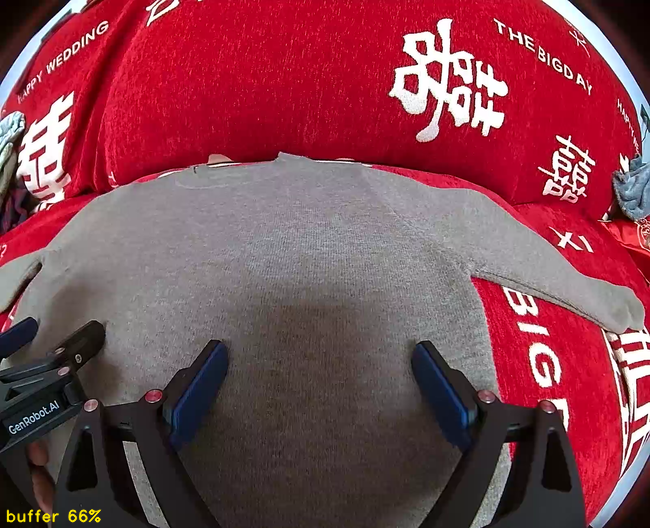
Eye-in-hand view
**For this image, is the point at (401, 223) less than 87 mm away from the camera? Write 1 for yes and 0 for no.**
0

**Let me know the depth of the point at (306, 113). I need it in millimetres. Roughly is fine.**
269

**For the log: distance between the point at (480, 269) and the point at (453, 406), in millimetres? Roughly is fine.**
119

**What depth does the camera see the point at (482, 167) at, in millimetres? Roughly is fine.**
301

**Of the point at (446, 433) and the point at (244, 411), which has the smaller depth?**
point at (446, 433)

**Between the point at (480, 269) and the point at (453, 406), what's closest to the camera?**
point at (453, 406)

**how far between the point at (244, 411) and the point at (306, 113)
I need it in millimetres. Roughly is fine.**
318

